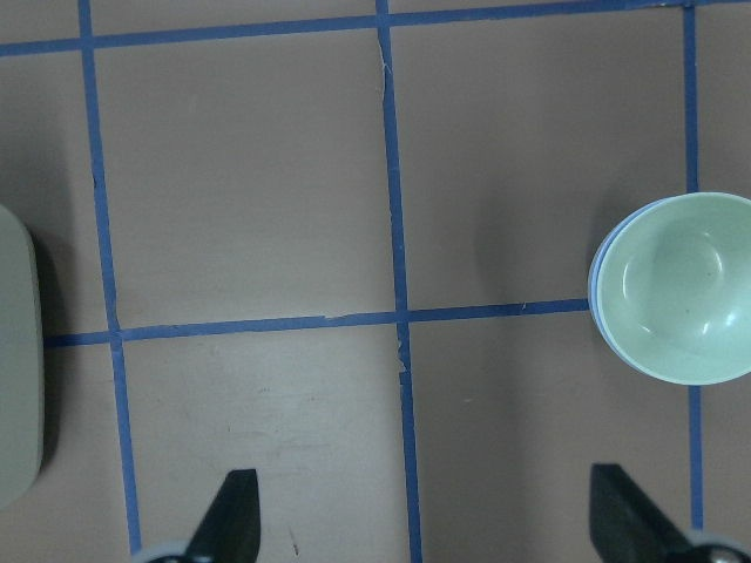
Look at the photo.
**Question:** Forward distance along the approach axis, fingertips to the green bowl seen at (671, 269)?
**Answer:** Roughly 285 millimetres.

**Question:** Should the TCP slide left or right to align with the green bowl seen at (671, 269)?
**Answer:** My answer: right.

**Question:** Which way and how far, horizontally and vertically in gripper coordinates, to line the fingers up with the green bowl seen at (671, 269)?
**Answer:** Go 221 millimetres to the right and 37 millimetres up.

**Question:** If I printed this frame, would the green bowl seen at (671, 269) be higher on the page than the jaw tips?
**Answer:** Yes.

